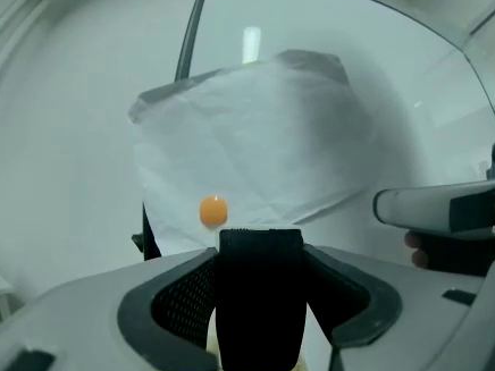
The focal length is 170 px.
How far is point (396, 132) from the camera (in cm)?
22.2
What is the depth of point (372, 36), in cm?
28.7
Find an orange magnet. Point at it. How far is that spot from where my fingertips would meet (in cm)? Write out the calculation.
Where the fingertips would meet: pixel (267, 242), depth ≈ 11.0 cm
Orange magnet: pixel (214, 209), depth ≈ 17.5 cm
Forward = object depth − fingertip depth = 17.5 − 11.0 = 6.5 cm
Right of the fingertips ≈ -5.2 cm
Down from the fingertips ≈ -0.5 cm
Distance = √(forward² + right² + down²) = √(6.5² + (-5.2)² + (-0.5)²) = 8.3 cm
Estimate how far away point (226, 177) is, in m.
0.19
